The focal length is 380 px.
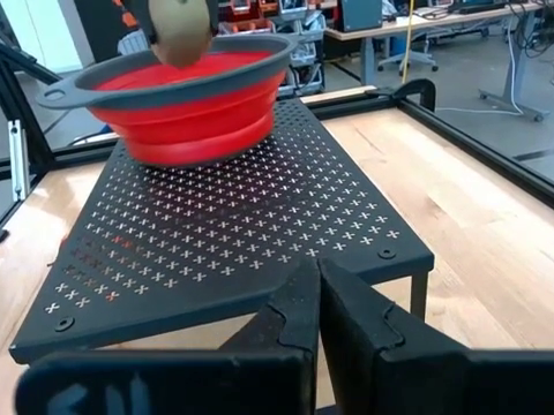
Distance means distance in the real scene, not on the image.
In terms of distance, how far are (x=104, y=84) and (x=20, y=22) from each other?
532.6cm

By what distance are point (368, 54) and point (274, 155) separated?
2.524 metres

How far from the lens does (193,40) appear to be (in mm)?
281

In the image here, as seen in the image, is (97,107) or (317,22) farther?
(317,22)

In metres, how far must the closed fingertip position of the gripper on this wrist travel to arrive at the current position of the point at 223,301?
0.091

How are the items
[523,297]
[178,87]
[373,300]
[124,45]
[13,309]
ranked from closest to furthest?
1. [373,300]
2. [178,87]
3. [523,297]
4. [13,309]
5. [124,45]

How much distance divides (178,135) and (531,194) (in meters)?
0.430

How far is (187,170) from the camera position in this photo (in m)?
0.315

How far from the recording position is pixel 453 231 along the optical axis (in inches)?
16.43

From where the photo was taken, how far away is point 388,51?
12.281 feet

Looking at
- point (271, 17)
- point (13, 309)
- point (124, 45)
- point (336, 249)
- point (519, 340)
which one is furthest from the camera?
point (124, 45)

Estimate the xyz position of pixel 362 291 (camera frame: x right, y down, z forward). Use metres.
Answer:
(0.019, 0.018, 0.080)

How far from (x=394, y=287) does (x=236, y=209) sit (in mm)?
194

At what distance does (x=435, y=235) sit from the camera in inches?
16.38

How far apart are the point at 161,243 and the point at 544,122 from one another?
309.8 centimetres

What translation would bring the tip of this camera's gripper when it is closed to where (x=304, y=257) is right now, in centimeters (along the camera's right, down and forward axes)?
(0.4, 0.9, 9.6)

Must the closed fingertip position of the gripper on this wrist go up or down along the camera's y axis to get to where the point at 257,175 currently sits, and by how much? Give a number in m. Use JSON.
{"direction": "up", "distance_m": 0.044}

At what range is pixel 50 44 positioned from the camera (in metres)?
4.532

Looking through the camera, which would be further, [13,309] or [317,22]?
[317,22]

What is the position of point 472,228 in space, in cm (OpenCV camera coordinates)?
(22.1, 2.4, 41.6)

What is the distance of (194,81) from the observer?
9.85 inches

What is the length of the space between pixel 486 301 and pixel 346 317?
1.045 ft

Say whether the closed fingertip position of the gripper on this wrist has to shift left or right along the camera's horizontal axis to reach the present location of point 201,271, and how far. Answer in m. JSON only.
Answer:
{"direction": "left", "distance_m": 0.053}

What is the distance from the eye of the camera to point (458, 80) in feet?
11.949

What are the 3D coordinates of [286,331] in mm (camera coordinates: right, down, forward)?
(2, 21, 62)

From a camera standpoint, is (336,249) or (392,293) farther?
(392,293)

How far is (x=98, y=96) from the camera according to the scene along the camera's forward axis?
249 mm
